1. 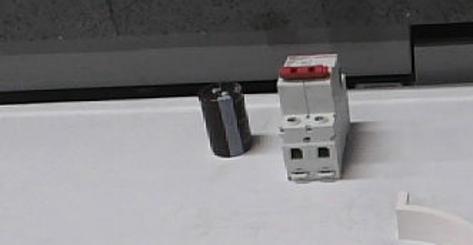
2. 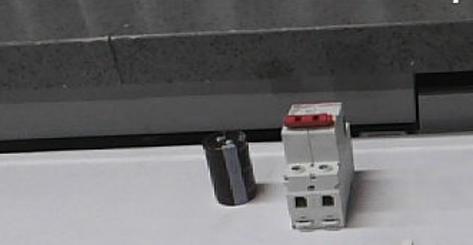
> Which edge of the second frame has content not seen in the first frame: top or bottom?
Top.
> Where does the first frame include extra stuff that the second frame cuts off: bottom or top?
Bottom.
